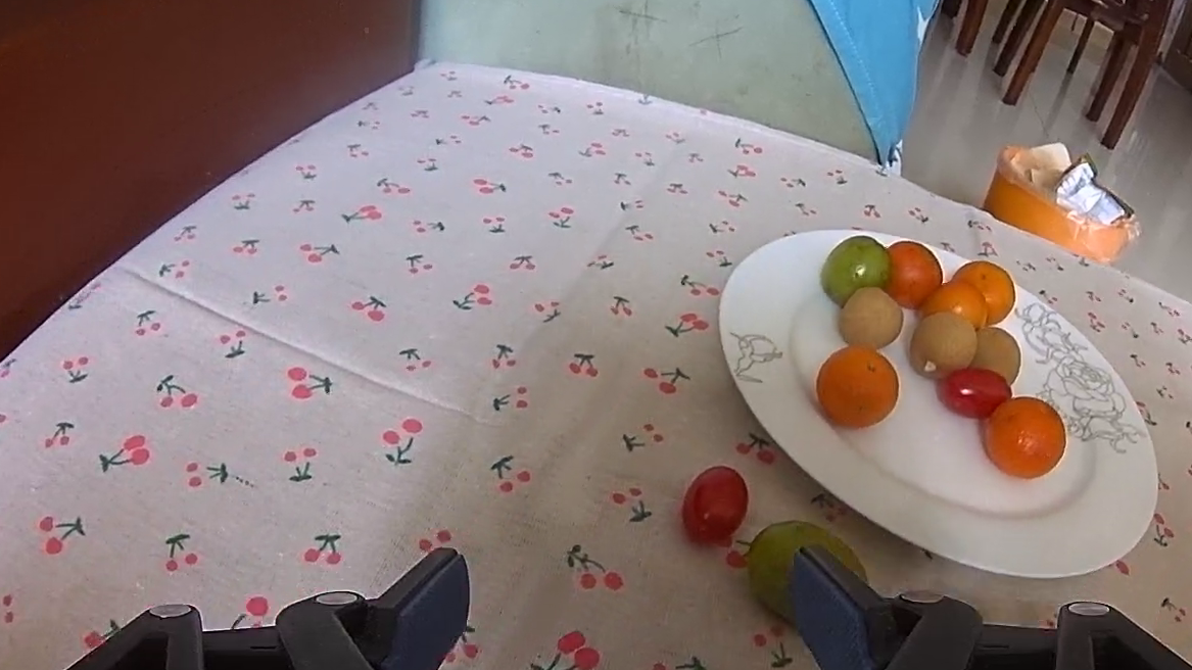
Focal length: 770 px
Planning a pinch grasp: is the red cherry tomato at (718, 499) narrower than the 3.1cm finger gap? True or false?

True.

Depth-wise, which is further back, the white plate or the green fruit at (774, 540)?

white plate

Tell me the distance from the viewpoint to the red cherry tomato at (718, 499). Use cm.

22.7

